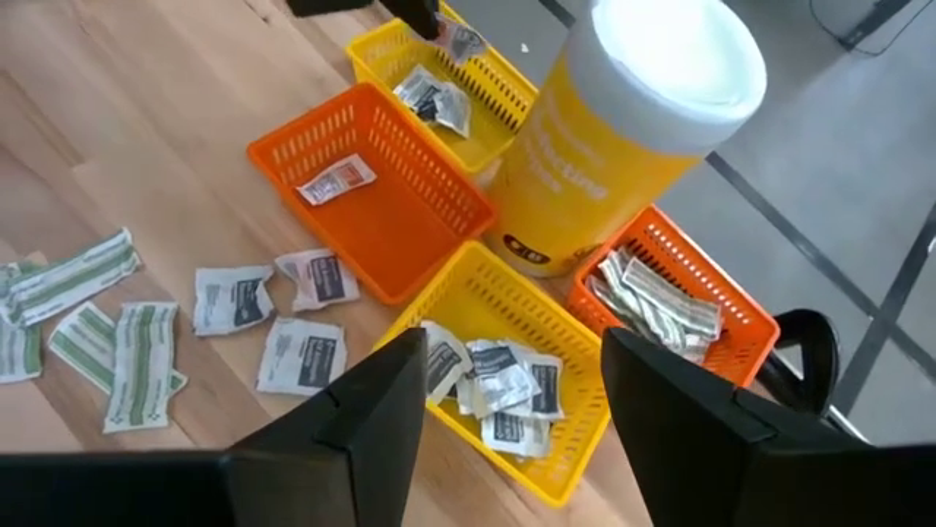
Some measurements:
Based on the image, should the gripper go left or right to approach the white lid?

right

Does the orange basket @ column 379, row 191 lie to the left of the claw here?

yes

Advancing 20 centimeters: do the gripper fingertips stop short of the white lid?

no

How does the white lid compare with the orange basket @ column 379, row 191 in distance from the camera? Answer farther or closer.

closer

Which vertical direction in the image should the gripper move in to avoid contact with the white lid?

down

